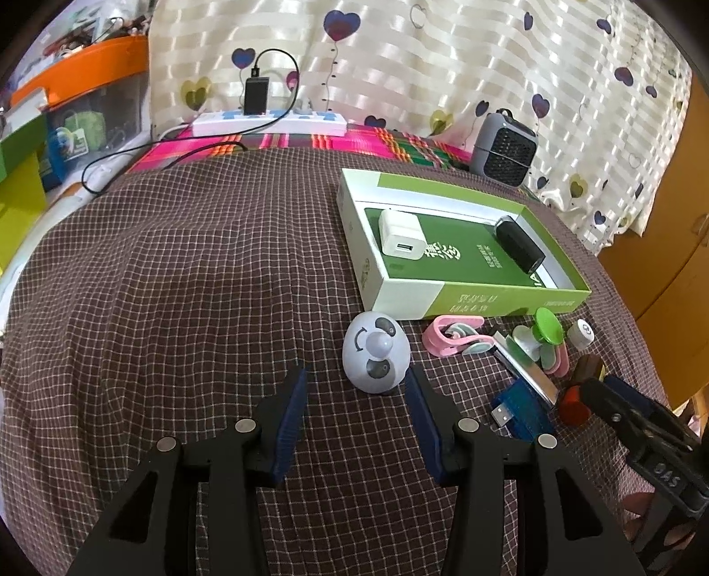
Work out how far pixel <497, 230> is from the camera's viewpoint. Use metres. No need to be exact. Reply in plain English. Pixel <497, 230> appears at a camera distance of 0.27 m.
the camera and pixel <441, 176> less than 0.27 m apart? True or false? false
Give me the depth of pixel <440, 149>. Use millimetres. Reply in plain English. Pixel <440, 149> has a depth from the camera of 494 mm.
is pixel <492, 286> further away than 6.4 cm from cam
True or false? true
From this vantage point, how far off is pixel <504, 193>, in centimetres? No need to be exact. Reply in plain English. The distance between the lens and pixel <504, 193> is 39 cm.
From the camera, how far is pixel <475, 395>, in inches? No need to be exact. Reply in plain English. Seen from the camera, pixel <475, 395> lies at a depth of 6 in.
